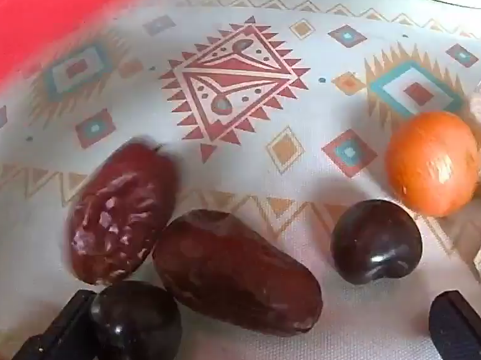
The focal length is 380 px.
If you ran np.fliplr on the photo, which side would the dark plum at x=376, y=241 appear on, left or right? left
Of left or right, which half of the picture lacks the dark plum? left
